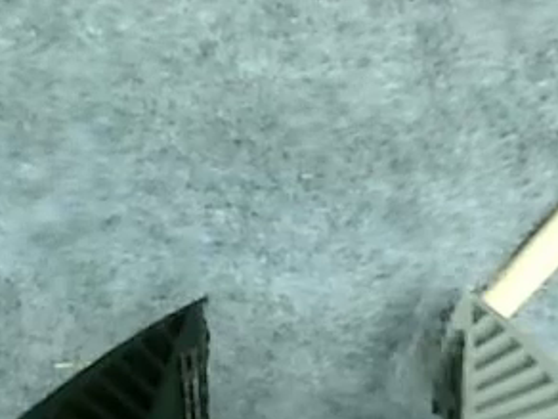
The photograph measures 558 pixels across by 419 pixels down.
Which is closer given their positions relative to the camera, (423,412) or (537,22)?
(537,22)

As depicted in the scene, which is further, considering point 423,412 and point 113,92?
point 423,412

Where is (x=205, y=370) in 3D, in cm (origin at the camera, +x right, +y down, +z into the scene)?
(-1.1, 2.3, 12.4)

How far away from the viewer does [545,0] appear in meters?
0.12

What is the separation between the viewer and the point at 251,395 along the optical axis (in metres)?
0.14

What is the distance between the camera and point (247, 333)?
0.433 ft

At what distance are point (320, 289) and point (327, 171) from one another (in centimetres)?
1.9

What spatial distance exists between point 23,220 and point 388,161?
0.05 metres

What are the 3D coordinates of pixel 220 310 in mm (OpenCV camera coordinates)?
(-9, 15, 130)

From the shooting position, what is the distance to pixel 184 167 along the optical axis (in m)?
0.12

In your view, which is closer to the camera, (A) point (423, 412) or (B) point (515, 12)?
(B) point (515, 12)

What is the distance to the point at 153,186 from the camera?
0.12 metres

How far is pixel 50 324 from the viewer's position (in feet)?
0.43

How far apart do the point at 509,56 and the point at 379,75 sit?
0.058ft

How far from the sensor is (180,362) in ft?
0.38

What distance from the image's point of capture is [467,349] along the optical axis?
4.42 inches

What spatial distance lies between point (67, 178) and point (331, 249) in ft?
0.13

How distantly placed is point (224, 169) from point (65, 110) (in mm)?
23

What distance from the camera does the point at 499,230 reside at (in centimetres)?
12.8

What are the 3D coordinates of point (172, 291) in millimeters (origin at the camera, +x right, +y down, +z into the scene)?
(-16, 12, 128)

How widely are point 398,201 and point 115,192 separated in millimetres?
41
